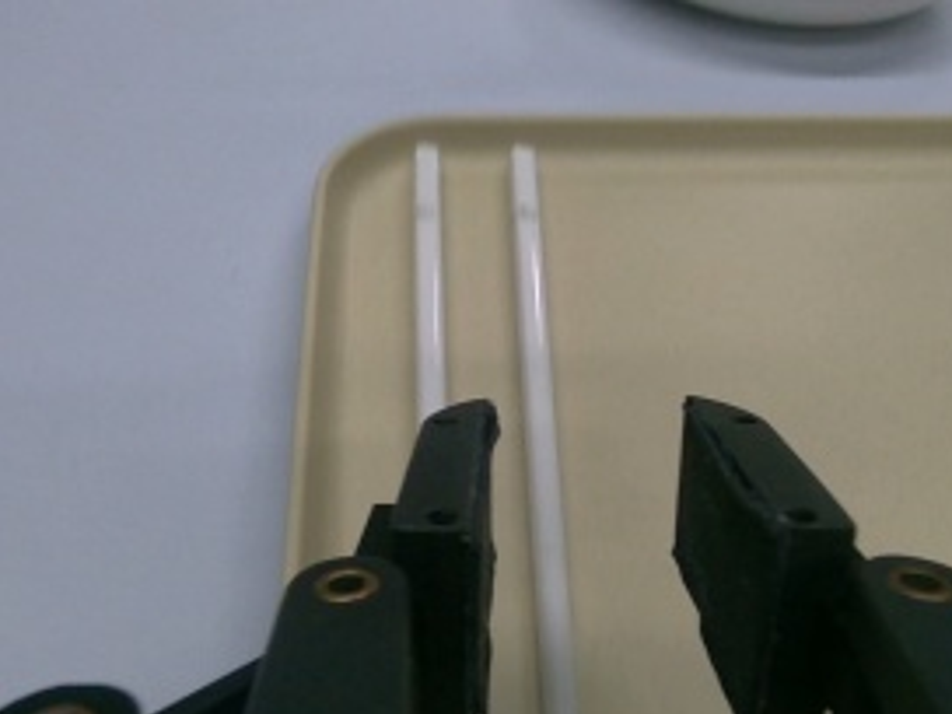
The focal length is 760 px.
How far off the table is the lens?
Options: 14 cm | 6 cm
14 cm
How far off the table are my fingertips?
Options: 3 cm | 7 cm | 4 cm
4 cm
